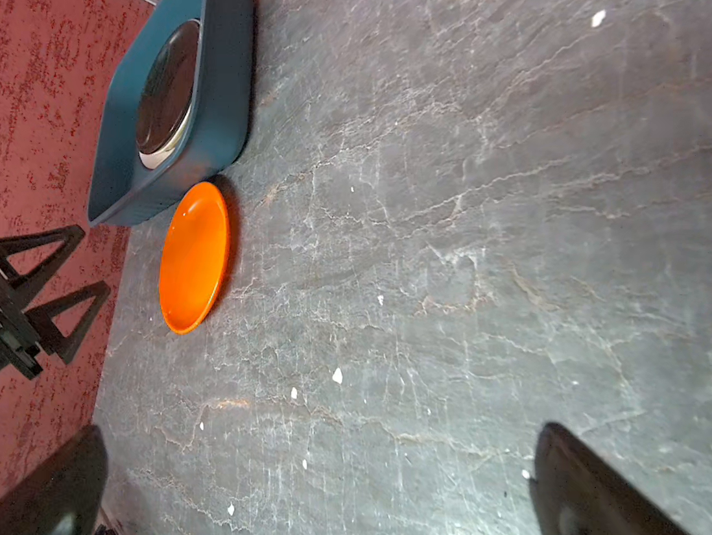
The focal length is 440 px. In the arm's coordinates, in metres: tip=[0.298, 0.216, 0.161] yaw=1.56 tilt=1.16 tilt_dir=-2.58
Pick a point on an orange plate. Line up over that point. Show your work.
Orange plate: at (197, 241)
Going straight down, the gripper lands at: (587, 429)
Gap right in the image ≈ -0.348 m
Gap up in the image ≈ 0.166 m
Image right, in the arm's axes = (cos(yaw), sin(yaw)) = (cos(1.56), sin(1.56)) = (0.011, 1.000)
Image up, in the arm's axes = (-sin(yaw), cos(yaw)) = (-1.000, 0.011)
Move = gap right × image right + gap up × image up = -0.348 × (0.011, 1.000) + 0.166 × (-1.000, 0.011) = (-0.170, -0.346) m
New position = tip + move = (0.298, 0.216) + (-0.170, -0.346) = (0.128, -0.130) m
Length of the move = √((-0.170)² + (-0.346)²) = 0.386 m
Lined up before the move (within 0.02 m)? 0.386 ≥ 0.02, so no
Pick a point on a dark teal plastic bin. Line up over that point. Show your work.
Dark teal plastic bin: at (223, 100)
Going straight down, the gripper lands at: (587, 429)
Gap right in the image ≈ -0.242 m
Gap up in the image ≈ 0.265 m
Image right, in the arm's axes = (cos(yaw), sin(yaw)) = (cos(1.56), sin(1.56)) = (0.011, 1.000)
Image up, in the arm's axes = (-sin(yaw), cos(yaw)) = (-1.000, 0.011)
Move = gap right × image right + gap up × image up = -0.242 × (0.011, 1.000) + 0.265 × (-1.000, 0.011) = (-0.268, -0.239) m
New position = tip + move = (0.298, 0.216) + (-0.268, -0.239) = (0.030, -0.023) m
Length of the move = √((-0.268)² + (-0.239)²) = 0.359 m
Lined up before the move (within 0.02 m)? 0.359 ≥ 0.02, so no
